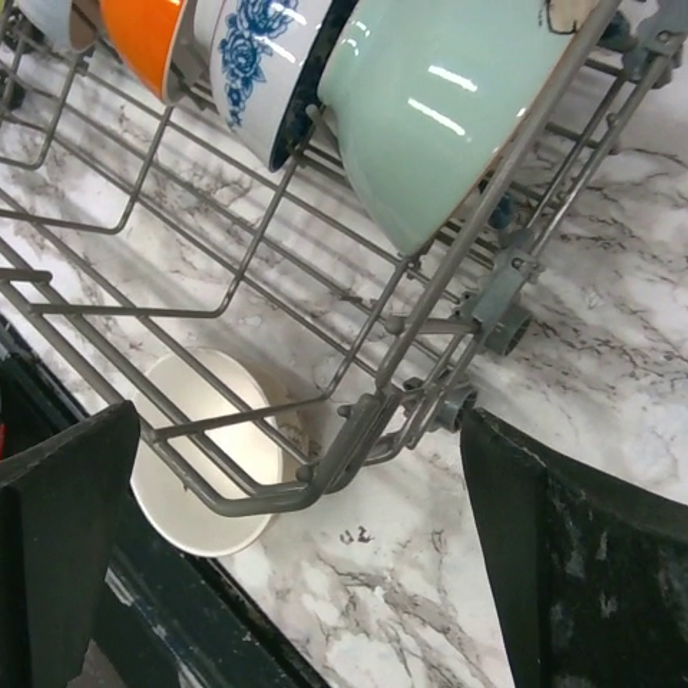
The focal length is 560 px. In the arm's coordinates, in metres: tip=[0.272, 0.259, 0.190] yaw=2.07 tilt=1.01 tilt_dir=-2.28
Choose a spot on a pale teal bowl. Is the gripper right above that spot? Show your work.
Pale teal bowl: pixel (443, 101)
Going straight down, the gripper lands at: (405, 405)
Error right in the picture ~ 0.030 m
Error up in the picture ~ 0.097 m
Picture right, in the arm's axes = (cos(yaw), sin(yaw)) = (cos(2.07), sin(2.07)) = (-0.479, 0.878)
Picture up, in the arm's axes = (-sin(yaw), cos(yaw)) = (-0.878, -0.479)
Move = error right * picture right + error up * picture up = 0.030 * (-0.479, 0.878) + 0.097 * (-0.878, -0.479) = (-0.100, -0.020) m
Goal = tip + move = (0.272, 0.259) + (-0.100, -0.020) = (0.172, 0.239) m
Length of the move = sqrt((-0.100)**2 + (-0.020)**2) = 0.102 m
Lined up (within 0.02 m)? 0.102 >= 0.02, so no
